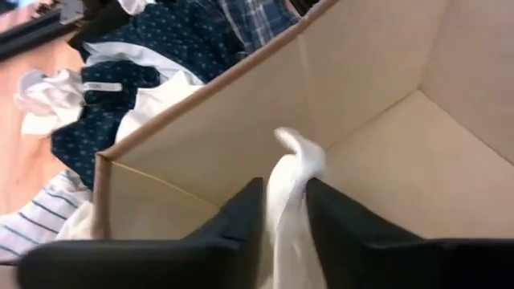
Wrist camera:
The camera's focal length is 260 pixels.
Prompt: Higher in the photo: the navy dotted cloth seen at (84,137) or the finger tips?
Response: In the photo, the navy dotted cloth seen at (84,137) appears higher than the finger tips.

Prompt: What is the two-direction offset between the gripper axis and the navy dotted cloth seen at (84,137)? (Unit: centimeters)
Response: The in-plane displacement from the gripper axis to the navy dotted cloth seen at (84,137) amounts to 23.3 centimeters left and 4.5 centimeters down.

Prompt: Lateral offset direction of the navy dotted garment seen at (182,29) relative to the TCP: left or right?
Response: My answer: left.

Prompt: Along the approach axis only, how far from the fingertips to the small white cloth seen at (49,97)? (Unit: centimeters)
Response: Looks like 28.5 centimeters.

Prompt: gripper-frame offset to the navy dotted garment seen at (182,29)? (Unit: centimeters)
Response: Move the gripper 12.1 centimeters left, 8.8 centimeters up and 30.9 centimeters forward.

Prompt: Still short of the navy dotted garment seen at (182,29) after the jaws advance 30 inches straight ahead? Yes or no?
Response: No.

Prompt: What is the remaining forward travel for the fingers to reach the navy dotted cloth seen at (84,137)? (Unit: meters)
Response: That'd be 0.215 meters.

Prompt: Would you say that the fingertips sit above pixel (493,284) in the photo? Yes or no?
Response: Yes.

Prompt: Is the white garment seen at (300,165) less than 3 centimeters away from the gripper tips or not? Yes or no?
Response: Yes.

